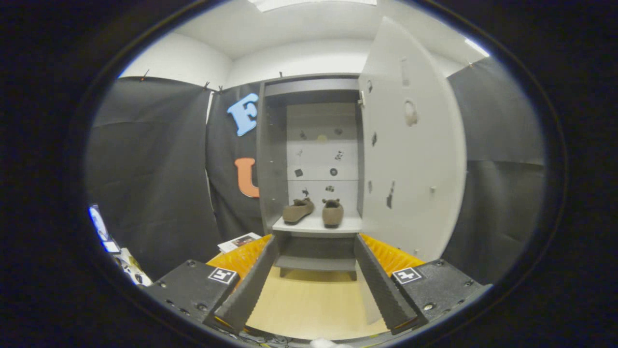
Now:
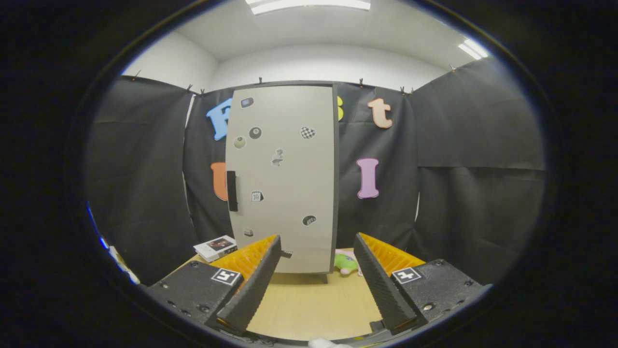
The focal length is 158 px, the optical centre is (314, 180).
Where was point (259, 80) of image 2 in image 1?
[280, 74]
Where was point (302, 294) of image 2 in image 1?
[330, 294]
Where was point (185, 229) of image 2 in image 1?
[208, 227]
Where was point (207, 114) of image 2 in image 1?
[228, 110]
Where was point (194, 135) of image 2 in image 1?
[216, 132]
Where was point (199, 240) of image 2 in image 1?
[223, 238]
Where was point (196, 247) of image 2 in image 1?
[220, 246]
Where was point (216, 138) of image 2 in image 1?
[239, 134]
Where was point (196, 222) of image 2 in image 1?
[220, 220]
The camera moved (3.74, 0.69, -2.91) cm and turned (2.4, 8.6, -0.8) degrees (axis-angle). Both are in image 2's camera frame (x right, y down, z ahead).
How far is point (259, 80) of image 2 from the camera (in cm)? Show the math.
Same point in image 1: (280, 74)
Lens distortion: too large to triangulate
Depth ≈ 104.2 cm
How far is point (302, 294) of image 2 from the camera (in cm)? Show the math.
Same point in image 1: (330, 294)
Lens distortion: too large to triangulate
Depth ≈ 50.0 cm
